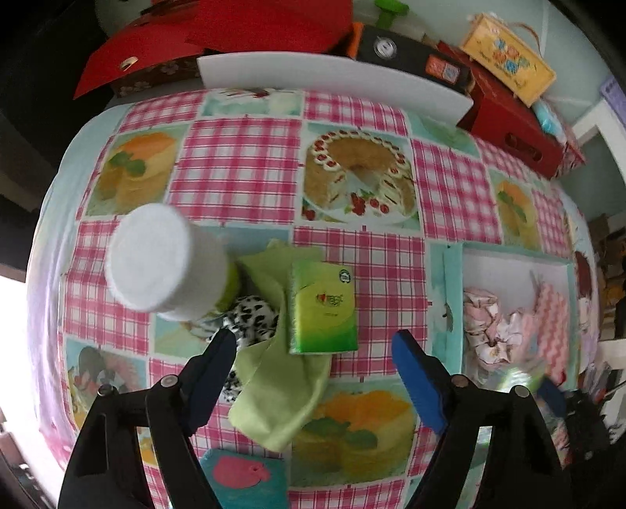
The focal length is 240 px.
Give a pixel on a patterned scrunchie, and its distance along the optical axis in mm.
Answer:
(250, 317), 160 mm

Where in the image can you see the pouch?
[247,482]

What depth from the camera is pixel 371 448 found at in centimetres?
16.6

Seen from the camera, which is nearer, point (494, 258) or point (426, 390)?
point (426, 390)

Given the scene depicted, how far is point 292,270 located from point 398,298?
9.7 cm

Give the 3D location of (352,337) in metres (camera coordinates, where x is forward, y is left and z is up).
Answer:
(0.161, -0.028, -0.047)

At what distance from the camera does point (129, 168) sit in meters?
0.189

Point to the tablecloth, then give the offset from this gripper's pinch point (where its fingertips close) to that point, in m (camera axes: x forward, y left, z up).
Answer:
(243, 172), offset (0.073, 0.063, 0.124)

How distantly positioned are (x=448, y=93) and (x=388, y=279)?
11.65 inches

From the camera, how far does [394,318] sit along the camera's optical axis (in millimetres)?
192

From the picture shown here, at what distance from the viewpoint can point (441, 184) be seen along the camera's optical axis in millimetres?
227

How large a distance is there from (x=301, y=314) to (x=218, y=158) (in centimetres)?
16.8

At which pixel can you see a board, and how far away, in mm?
(337, 74), 239 mm

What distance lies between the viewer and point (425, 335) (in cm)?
19.1

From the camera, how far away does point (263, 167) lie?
0.207 m

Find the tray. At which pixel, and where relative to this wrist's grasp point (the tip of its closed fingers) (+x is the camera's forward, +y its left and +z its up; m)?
[446, 298], offset (0.066, -0.125, 0.008)

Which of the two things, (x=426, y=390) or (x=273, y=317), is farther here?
(x=273, y=317)

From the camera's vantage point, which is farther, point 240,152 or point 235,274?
point 240,152

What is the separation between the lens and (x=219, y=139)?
0.206m

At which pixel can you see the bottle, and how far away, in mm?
[164, 262], 86 mm

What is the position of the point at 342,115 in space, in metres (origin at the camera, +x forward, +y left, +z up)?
(0.227, -0.034, 0.171)

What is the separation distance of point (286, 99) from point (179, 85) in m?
0.313

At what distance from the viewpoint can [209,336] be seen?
0.578 ft
